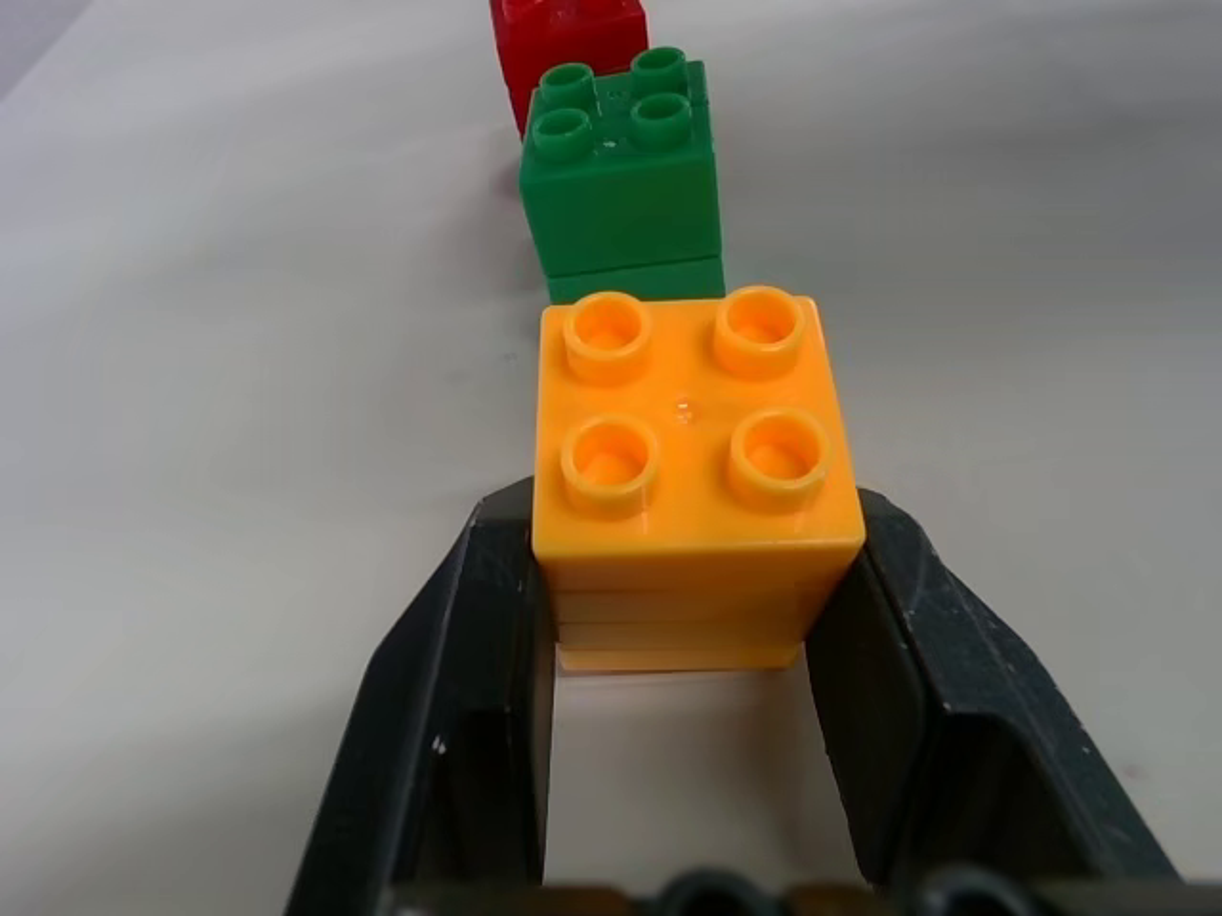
For the green cube at pixel 617,180, the width is 2.8 cm.
As far as I can tell, the green cube at pixel 617,180 is 10.8 cm from the camera.
